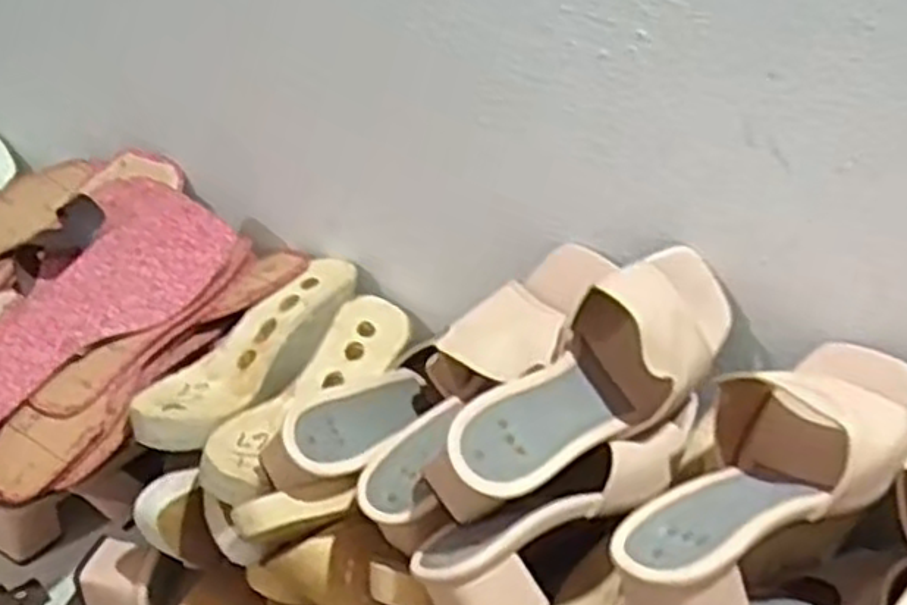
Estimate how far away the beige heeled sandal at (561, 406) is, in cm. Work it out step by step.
Opposite edges: (453, 517), (712, 270)
Physical size ≈ 21.1 cm
Apparent size = √((712 − 453)² + (517 − 270)²) = 358 px
Focal length ≈ 940 px
Depth = focal length × physical size ÷ apparent size = 940 × 21.1 ÷ 358 = 55.4 cm
